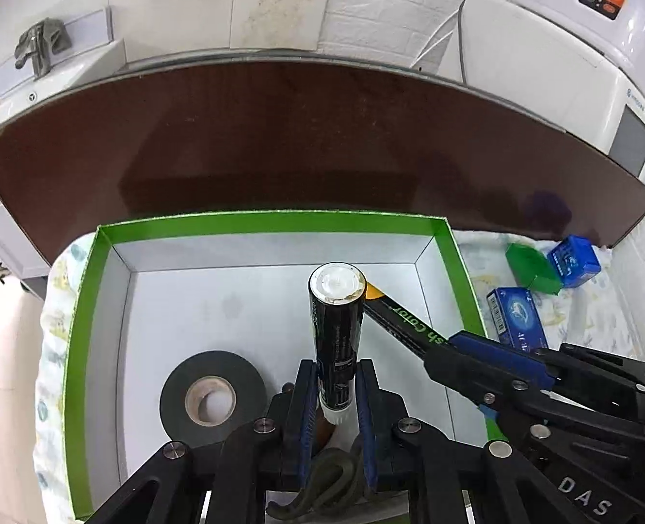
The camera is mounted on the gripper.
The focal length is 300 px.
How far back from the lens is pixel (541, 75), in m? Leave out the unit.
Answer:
0.284
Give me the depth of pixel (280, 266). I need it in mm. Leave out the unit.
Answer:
252
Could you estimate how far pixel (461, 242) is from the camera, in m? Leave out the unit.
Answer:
0.277
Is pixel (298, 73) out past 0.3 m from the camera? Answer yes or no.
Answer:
no
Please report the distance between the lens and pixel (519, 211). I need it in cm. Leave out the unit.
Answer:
26.3
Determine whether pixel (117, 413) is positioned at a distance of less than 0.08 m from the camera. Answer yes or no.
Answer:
no
